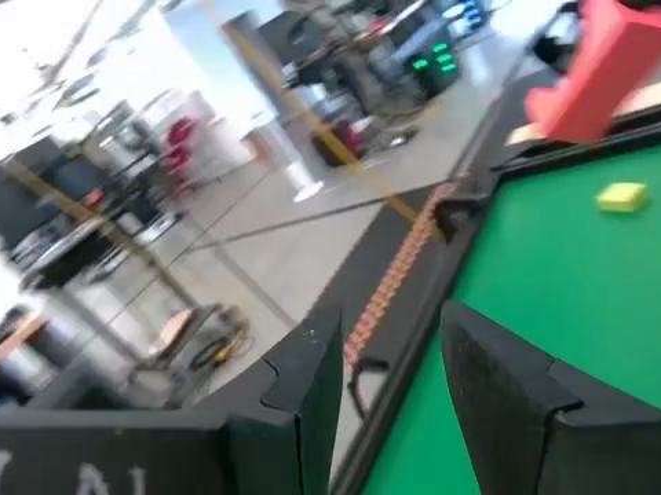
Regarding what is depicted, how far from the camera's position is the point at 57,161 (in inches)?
95.05

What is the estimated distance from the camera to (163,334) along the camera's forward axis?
2.93 m

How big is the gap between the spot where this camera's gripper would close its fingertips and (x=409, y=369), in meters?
0.33

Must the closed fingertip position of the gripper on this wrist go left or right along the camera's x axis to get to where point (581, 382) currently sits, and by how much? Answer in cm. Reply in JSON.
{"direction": "right", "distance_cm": 2.2}

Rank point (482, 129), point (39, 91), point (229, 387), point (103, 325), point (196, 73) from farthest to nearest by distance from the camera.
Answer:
point (196, 73), point (39, 91), point (482, 129), point (103, 325), point (229, 387)

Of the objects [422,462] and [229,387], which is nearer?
[229,387]

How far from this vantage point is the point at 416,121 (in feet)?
13.31

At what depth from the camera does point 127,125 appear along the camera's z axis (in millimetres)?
4710

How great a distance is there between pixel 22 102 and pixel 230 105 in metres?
2.03

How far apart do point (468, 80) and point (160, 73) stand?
3260mm

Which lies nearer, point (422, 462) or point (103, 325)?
point (422, 462)

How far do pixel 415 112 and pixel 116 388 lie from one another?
11.434ft

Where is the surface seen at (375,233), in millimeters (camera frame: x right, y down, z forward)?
(276, -88, 2728)

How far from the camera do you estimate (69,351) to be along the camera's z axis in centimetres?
219.9

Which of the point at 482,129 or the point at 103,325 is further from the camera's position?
the point at 482,129

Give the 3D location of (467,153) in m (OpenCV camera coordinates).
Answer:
(0.897, -0.616, 2.881)

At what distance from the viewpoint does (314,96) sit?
4533 millimetres

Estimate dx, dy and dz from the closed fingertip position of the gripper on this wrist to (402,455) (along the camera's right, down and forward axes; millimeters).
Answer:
(44, 150, 250)

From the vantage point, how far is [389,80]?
170.92 inches

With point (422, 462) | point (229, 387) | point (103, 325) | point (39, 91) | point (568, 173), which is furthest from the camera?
point (39, 91)

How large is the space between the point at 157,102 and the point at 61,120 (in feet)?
3.26

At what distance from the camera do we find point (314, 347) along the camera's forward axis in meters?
0.08

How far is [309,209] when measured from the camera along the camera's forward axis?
12.409 ft

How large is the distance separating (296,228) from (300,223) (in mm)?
74

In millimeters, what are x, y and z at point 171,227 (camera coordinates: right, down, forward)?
(-2017, -253, 5768)

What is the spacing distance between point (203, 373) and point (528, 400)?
2.66 metres

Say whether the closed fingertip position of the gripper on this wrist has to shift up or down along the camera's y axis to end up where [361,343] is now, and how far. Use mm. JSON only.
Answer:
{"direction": "down", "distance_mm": 396}
